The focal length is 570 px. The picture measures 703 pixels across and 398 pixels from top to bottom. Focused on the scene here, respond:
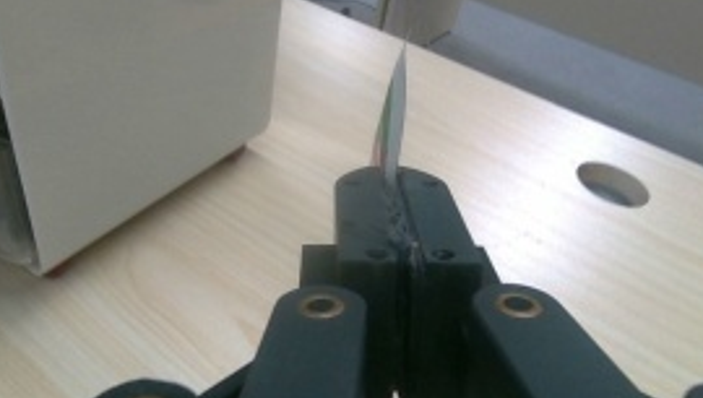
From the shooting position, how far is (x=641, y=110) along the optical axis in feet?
6.203

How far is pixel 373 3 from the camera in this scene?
1.978 meters

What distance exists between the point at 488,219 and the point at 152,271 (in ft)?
0.627

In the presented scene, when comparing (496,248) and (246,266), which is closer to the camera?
(246,266)

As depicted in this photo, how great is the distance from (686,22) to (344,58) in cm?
120.1

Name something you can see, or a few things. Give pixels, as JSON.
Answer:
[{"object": "thin packet", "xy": [394, 107]}]

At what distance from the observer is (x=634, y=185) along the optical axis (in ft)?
1.308

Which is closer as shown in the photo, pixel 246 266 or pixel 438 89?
pixel 246 266

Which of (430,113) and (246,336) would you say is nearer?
(246,336)

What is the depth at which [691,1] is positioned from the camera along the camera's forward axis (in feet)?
4.273

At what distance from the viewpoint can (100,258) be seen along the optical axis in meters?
0.264

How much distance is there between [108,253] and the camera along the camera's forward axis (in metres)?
0.267

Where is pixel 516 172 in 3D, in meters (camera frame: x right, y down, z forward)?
(0.111, -0.018, 0.385)

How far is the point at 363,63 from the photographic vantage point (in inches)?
18.54

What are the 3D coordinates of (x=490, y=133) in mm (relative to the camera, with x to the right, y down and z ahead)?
(102, -48, 419)

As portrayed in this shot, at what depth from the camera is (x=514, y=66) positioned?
1.976 meters

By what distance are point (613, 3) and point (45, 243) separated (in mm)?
1476

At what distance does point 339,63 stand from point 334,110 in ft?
0.250
